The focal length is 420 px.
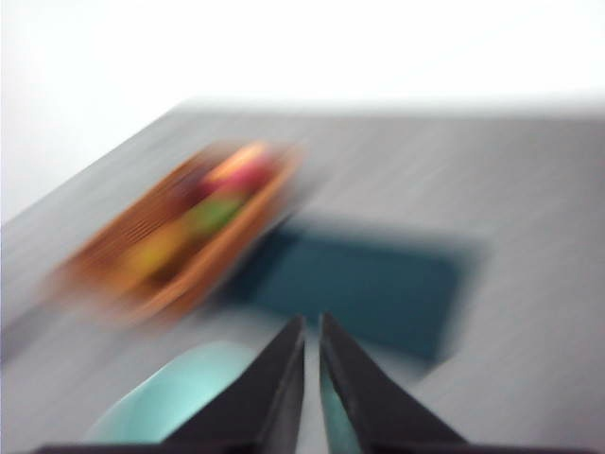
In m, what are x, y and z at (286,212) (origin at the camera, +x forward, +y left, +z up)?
(0.621, 0.034, 0.020)

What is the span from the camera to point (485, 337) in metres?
0.401

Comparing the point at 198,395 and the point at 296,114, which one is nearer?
the point at 198,395

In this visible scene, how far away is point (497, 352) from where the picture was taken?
1.270ft

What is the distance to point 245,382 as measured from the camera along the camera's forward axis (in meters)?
0.085

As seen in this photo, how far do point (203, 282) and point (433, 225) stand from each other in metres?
0.290

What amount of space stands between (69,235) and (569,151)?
0.761 m

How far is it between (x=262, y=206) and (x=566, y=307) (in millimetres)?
358

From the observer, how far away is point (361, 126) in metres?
0.772

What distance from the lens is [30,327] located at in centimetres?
53.5

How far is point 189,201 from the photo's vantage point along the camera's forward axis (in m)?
0.626

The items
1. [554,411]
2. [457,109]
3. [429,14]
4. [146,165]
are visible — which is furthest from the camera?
[146,165]

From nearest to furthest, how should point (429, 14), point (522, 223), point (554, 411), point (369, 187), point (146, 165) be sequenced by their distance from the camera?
point (554, 411) < point (522, 223) < point (369, 187) < point (429, 14) < point (146, 165)

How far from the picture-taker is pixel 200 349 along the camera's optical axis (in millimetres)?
458

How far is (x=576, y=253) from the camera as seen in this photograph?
0.458 metres

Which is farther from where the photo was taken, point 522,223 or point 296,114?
point 296,114

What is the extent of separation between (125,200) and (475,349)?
0.611 m

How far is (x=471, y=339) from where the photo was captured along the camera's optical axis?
1.321 feet

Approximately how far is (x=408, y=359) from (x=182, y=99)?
2.908 feet

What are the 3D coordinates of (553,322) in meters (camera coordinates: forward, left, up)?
(0.400, -0.227, -0.090)

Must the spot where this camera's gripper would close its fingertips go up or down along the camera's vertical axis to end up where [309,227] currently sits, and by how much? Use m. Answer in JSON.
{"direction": "up", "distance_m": 0.027}

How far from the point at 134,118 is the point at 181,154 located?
20.9 centimetres

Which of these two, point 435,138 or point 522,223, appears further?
point 435,138

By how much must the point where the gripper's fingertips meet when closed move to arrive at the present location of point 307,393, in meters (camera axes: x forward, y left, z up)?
(0.268, 0.003, -0.124)

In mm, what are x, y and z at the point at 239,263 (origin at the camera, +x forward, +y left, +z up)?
(551, 91, -49)

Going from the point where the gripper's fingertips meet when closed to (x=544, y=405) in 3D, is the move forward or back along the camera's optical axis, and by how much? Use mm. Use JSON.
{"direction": "forward", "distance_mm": 221}

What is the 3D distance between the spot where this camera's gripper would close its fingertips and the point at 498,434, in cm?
28.9
